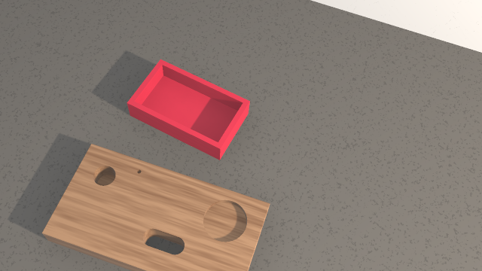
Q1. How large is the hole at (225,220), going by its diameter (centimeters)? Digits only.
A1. 4.3

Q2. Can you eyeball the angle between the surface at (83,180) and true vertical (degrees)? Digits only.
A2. 90

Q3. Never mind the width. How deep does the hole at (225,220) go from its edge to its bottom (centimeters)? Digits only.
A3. 0.6

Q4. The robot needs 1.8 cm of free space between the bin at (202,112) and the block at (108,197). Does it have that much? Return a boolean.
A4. True

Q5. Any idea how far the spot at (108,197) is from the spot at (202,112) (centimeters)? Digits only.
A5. 14.4

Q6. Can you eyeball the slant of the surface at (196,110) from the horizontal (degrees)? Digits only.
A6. 0

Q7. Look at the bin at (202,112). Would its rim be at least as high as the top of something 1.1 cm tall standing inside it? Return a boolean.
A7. True

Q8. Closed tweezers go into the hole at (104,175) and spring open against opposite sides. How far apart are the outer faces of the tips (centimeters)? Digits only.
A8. 2.2

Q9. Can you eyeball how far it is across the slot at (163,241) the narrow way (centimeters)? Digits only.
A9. 1.8

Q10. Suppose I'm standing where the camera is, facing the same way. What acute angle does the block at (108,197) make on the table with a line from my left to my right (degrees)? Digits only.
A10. 19

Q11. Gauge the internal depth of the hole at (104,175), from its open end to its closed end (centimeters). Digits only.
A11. 2.1

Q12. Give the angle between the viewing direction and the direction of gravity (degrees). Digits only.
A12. 29

